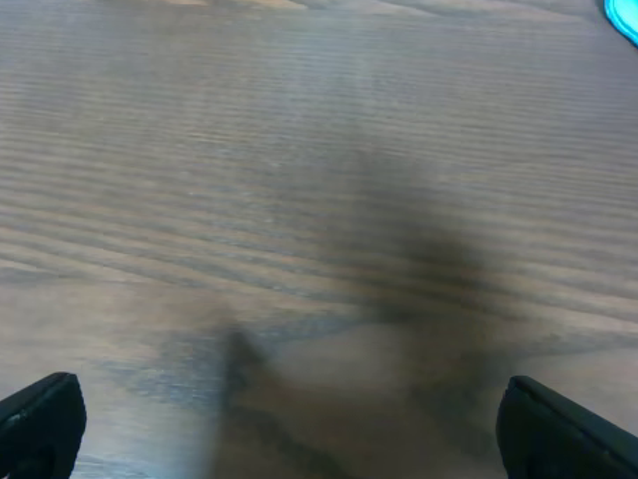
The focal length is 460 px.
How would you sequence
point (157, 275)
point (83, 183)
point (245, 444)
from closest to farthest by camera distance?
point (245, 444) < point (157, 275) < point (83, 183)

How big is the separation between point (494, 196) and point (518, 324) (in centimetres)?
6.0

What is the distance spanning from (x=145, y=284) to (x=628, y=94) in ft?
0.837

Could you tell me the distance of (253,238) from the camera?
0.657 feet

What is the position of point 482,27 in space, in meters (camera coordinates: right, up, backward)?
(0.092, 0.120, -0.262)

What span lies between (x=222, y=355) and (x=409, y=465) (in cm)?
7.9

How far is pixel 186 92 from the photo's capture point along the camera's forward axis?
0.238m

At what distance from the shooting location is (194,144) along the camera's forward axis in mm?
223

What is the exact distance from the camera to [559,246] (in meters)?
0.201

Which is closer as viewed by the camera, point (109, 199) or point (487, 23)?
point (109, 199)

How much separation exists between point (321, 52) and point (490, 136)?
0.101 metres

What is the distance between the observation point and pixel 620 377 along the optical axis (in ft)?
0.582

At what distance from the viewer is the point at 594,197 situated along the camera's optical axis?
0.213 meters

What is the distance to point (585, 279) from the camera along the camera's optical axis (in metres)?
0.195

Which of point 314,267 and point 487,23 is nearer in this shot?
point 314,267

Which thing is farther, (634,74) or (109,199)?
(634,74)

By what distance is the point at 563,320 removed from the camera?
0.187 m

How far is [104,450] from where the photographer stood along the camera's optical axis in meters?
0.161

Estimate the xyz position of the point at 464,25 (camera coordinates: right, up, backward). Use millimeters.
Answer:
(82, 122, -262)

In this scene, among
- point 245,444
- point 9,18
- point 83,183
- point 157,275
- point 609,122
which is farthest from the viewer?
point 9,18

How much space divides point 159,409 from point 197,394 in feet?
0.049

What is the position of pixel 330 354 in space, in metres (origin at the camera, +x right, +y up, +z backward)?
(0.004, -0.045, -0.179)

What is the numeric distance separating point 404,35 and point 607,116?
0.369 ft
